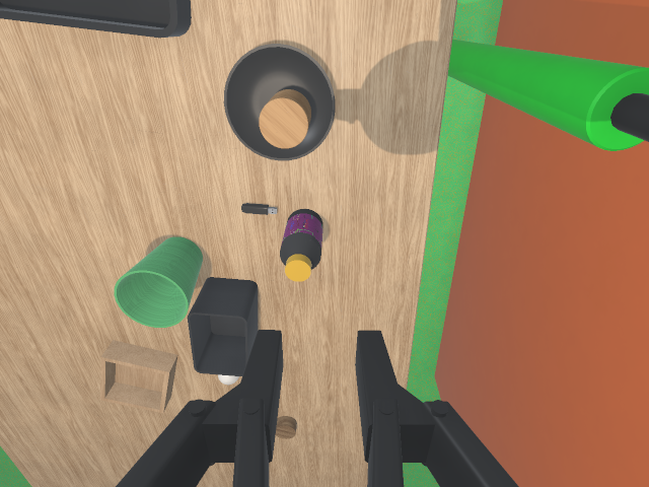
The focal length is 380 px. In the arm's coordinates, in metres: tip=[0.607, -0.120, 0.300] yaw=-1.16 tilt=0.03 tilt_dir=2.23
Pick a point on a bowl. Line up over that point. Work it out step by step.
Bowl: pixel (269, 80)
Where the gripper would land: (330, 127)
Offset right in the image ≈ -0.072 m
Offset up in the image ≈ 0.047 m
Image right, in the arm's axes = (cos(yaw), sin(yaw)) = (cos(-1.16), sin(-1.16)) = (0.399, -0.917)
Image up, in the arm's axes = (-sin(yaw), cos(yaw)) = (0.917, 0.399)
Move = offset right × image right + offset up × image up = -0.072 × (0.399, -0.917) + 0.047 × (0.917, 0.399) = (0.014, 0.085) m
Goal = tip + move = (0.607, -0.120) + (0.014, 0.085) = (0.621, -0.035) m
Length of the move = √(0.014² + 0.085²) = 0.086 m
Lined up already (within 0.02 m)? 0.086 ≥ 0.02, so no
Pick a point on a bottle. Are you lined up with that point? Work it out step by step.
Bottle: pixel (301, 244)
Where the gripper would land: (330, 127)
Offset right in the image ≈ -0.031 m
Offset up in the image ≈ -0.119 m
Image right, in the arm's axes = (cos(yaw), sin(yaw)) = (cos(-1.16), sin(-1.16)) = (0.399, -0.917)
Image up, in the arm's axes = (-sin(yaw), cos(yaw)) = (0.917, 0.399)
Move = offset right × image right + offset up × image up = -0.031 × (0.399, -0.917) + (-0.119) × (0.917, 0.399) = (-0.121, -0.019) m
Goal = tip + move = (0.607, -0.120) + (-0.121, -0.019) = (0.486, -0.139) m
Length of the move = √((-0.121)² + (-0.019)²) = 0.122 m
Lined up (within 0.02 m)? 0.122 ≥ 0.02, so no
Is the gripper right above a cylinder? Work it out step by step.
Cylinder: pixel (285, 119)
Where the gripper would land: (330, 127)
Offset right in the image ≈ -0.047 m
Offset up in the image ≈ 0.017 m
Image right, in the arm's axes = (cos(yaw), sin(yaw)) = (cos(-1.16), sin(-1.16)) = (0.399, -0.917)
Image up, in the arm's axes = (-sin(yaw), cos(yaw)) = (0.917, 0.399)
Move = offset right × image right + offset up × image up = -0.047 × (0.399, -0.917) + 0.017 × (0.917, 0.399) = (-0.003, 0.050) m
Goal = tip + move = (0.607, -0.120) + (-0.003, 0.050) = (0.604, -0.070) m
Length of the move = √((-0.003)² + 0.050²) = 0.050 m
Lined up (within 0.02 m)? 0.050 ≥ 0.02, so no
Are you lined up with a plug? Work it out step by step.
Plug: pixel (259, 209)
Where the gripper would land: (330, 127)
Offset right in the image ≈ -0.094 m
Offset up in the image ≈ -0.113 m
Image right, in the arm's axes = (cos(yaw), sin(yaw)) = (cos(-1.16), sin(-1.16)) = (0.399, -0.917)
Image up, in the arm's axes = (-sin(yaw), cos(yaw)) = (0.917, 0.399)
Move = offset right × image right + offset up × image up = -0.094 × (0.399, -0.917) + (-0.113) × (0.917, 0.399) = (-0.141, 0.041) m
Goal = tip + move = (0.607, -0.120) + (-0.141, 0.041) = (0.466, -0.079) m
Length of the move = √((-0.141)² + 0.041²) = 0.147 m
Lined up (within 0.02 m)? 0.147 ≥ 0.02, so no
